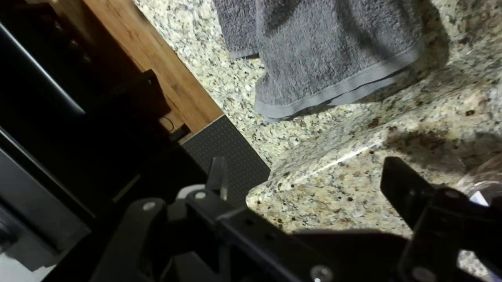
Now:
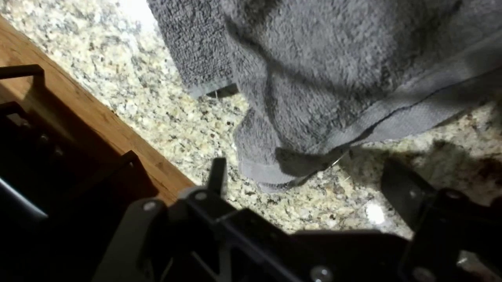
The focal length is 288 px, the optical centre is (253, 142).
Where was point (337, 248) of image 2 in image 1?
on the gripper
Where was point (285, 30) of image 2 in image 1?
[287, 35]
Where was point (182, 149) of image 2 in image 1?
[214, 83]
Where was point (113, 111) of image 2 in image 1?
[175, 51]
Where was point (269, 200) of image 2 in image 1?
[261, 123]
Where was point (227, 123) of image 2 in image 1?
[245, 72]
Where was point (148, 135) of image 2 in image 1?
[195, 70]
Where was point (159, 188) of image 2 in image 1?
[172, 107]
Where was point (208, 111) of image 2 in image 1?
[234, 63]
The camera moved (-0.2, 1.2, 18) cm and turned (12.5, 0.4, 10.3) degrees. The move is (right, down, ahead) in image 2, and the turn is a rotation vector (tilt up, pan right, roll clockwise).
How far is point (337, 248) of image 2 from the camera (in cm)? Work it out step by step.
In image 1: it moves with the camera, so can't triangulate
Estimated depth ≈ 8.9 cm
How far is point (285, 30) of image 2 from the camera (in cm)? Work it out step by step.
In image 1: (287, 35)
Lens distortion: small
Without the rotation = (287, 35) rotated by (-12.5, -0.4, -10.3) degrees = (270, 98)
Parallax in y = 98 - 30 = 68 px
Pixels from centre = 98 - 142 = -44 px
Depth = (focal length * move down - pixels from centre * move ahead) / parallax = (288 * 1.2 - (-44) * 18) / 68 = (345.6 - (-792)) / 68 = 1137.6 / 68 = 16.7 cm
